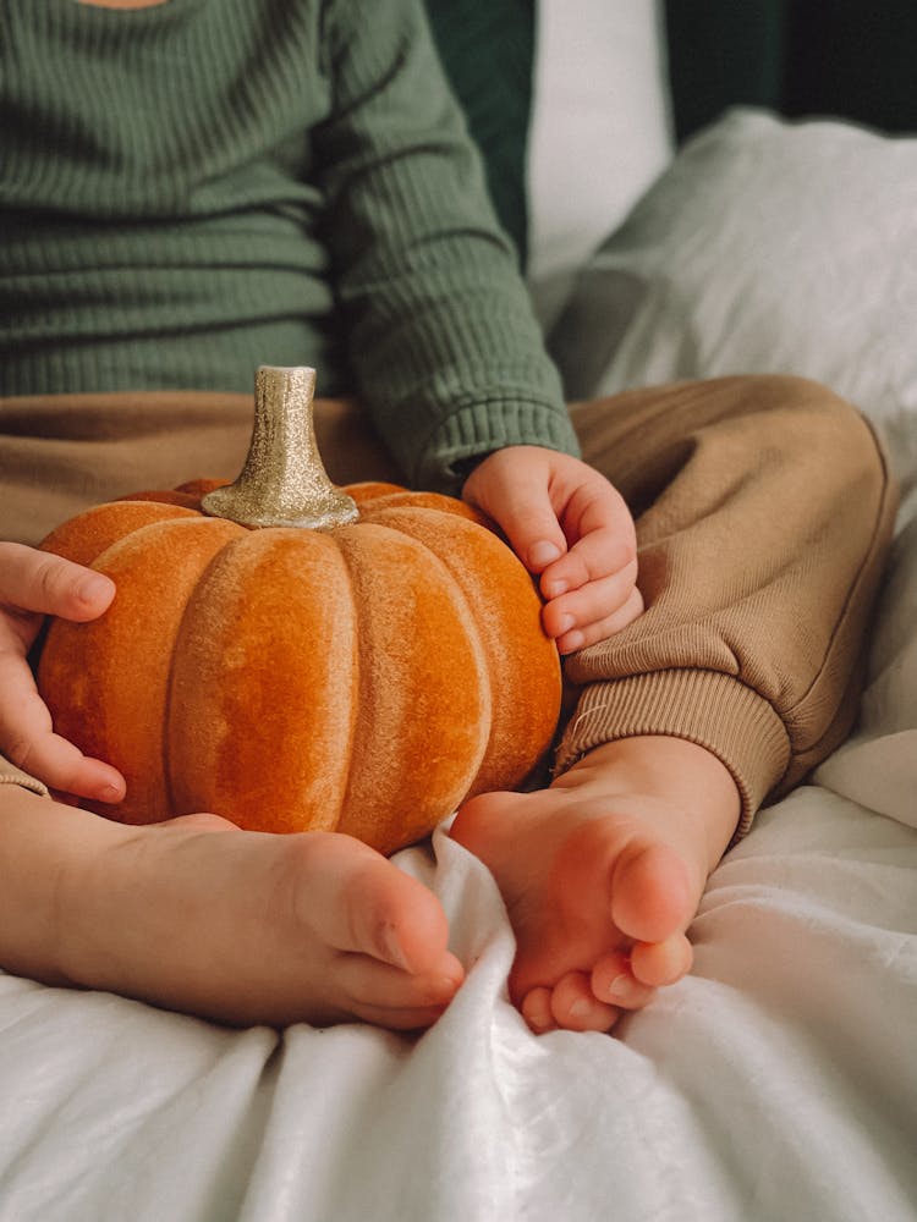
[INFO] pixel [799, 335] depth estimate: 84.1cm
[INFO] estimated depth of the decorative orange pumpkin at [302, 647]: 53.8cm
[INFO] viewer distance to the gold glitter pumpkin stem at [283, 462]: 60.1cm
